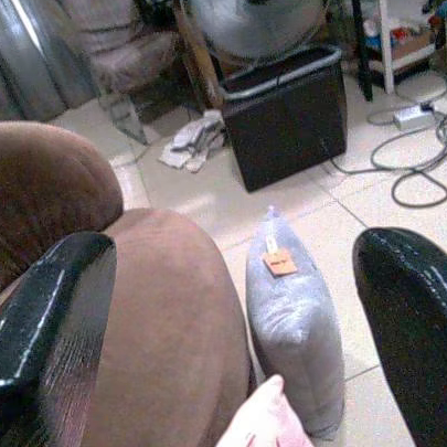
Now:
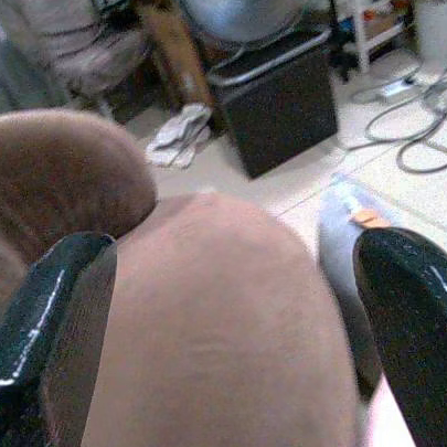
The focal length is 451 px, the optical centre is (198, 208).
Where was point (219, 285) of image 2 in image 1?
[129, 306]
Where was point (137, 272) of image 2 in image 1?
hidden
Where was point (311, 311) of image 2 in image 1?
[198, 344]
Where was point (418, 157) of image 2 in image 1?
[413, 190]
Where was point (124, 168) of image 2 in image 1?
[87, 181]
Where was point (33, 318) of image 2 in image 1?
on the gripper
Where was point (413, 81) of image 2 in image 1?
[432, 107]
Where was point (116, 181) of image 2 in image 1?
[79, 193]
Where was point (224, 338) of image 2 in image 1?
[112, 357]
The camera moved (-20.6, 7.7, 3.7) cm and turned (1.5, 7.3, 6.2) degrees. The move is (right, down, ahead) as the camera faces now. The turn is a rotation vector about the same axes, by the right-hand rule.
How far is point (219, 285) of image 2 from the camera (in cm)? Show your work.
Same point in image 1: (129, 306)
Lens distortion: small
Corrected for the turn = (129, 306) rotated by (-1.5, -7.3, -6.2) degrees = (80, 332)
Shift in x = 80 - 219 = -139 px
Pixels from centre = 80 - 198 = -118 px
Depth = (focal length * move right - pixels from centre * move ahead) / shift = (451 * (-20.6) - (-118) * 3.7) / (-139) = (-9290.6 - (-436.6)) / (-139) = -8854 / (-139) = 63.7 cm
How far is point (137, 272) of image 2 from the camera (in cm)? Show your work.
Same point in image 1: hidden, so can't triangulate
Depth: about 74.9 cm
